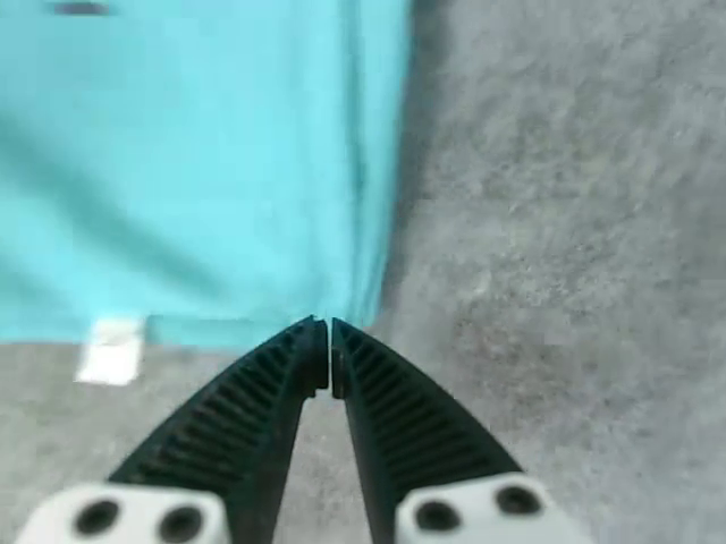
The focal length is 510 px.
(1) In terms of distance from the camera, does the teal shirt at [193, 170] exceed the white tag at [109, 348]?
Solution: no
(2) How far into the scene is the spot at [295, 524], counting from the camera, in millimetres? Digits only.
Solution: 217
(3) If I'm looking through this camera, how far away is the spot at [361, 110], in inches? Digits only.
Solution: 5.4
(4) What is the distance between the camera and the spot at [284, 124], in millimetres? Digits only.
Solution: 138
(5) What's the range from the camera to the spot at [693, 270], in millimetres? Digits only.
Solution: 163
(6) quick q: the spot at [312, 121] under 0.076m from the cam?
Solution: no
